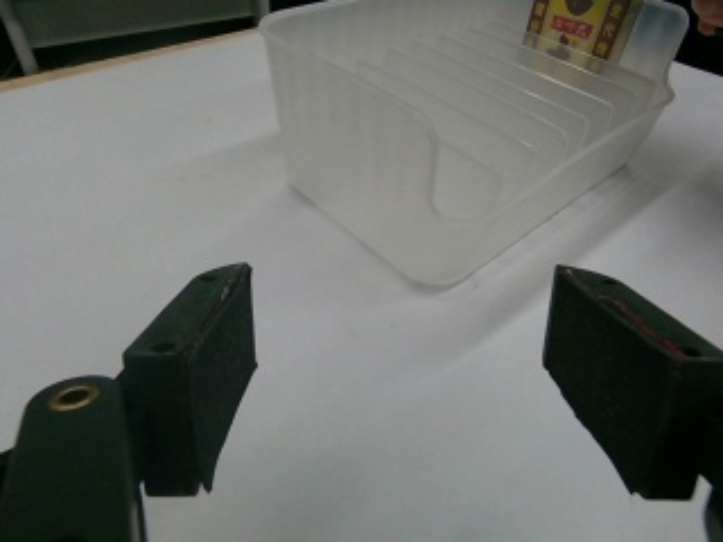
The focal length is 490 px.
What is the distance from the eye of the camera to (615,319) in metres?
0.07

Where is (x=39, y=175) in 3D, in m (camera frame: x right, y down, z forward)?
(-0.193, -0.058, 0.290)

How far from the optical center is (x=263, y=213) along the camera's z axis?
0.28m

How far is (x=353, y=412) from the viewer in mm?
197

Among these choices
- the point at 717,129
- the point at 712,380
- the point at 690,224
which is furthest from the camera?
the point at 717,129

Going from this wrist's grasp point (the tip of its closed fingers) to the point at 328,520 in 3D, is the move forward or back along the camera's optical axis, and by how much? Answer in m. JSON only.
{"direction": "forward", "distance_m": 0.054}

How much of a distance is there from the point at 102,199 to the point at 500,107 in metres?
0.23

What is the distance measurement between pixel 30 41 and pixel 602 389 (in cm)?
179.3

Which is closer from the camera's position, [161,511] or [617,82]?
[161,511]

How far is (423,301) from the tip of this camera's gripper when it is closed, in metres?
0.13

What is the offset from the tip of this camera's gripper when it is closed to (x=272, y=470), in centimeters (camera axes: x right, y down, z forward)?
(-4.1, 6.5, 6.4)

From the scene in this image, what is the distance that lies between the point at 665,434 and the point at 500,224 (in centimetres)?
17.2

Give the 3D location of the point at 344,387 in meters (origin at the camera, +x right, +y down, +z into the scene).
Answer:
(-0.007, 0.048, 0.204)

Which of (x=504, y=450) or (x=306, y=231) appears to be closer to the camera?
(x=504, y=450)

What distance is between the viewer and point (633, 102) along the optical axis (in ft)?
0.96

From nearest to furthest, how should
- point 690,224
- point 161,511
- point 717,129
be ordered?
1. point 161,511
2. point 690,224
3. point 717,129

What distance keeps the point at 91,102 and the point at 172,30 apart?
1.58 meters

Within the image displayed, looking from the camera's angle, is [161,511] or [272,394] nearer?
[161,511]

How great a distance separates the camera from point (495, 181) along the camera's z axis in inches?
8.35

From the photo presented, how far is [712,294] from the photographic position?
259mm

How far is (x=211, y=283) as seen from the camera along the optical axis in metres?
0.09

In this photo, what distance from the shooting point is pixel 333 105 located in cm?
21.7

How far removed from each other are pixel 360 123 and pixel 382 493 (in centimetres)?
14.7

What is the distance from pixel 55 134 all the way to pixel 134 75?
96mm

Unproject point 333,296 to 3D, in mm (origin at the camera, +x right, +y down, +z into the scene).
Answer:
(-14, 13, 239)

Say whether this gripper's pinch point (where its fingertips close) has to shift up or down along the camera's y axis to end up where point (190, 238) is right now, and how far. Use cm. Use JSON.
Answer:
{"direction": "up", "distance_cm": 2.5}

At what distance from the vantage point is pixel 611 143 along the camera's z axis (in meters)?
0.28
